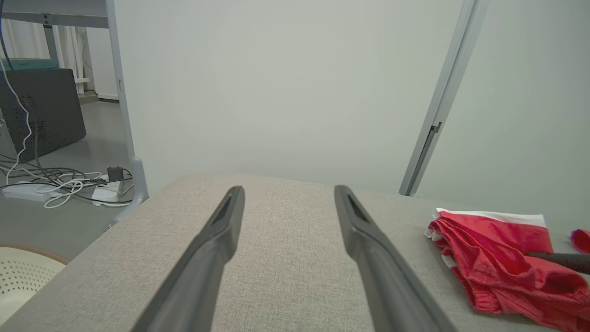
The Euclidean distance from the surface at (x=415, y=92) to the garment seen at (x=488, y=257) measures 569 mm.
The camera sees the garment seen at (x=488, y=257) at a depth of 234 mm.
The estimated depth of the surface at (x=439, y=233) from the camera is 303 mm.
